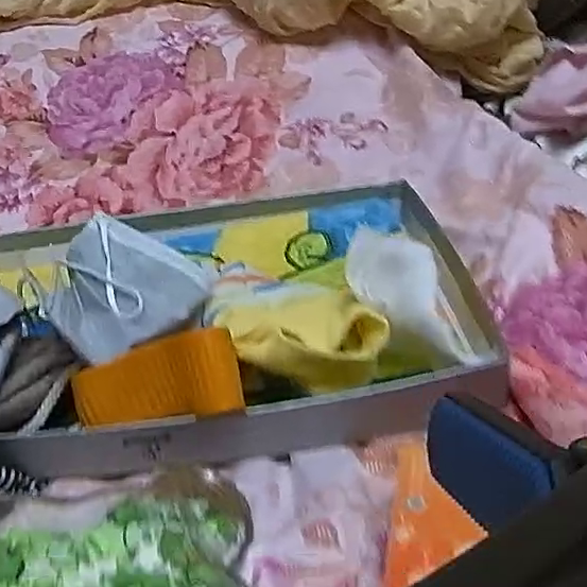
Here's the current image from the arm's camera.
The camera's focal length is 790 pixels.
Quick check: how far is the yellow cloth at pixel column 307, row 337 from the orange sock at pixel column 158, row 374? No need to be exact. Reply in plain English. Roughly 8 cm in a straight line.
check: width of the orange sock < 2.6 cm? Nope
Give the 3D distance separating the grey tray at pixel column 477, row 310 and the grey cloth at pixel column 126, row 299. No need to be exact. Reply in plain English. The distance is about 19 cm.
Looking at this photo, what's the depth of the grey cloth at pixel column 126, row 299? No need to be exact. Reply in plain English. 41 cm, roughly.
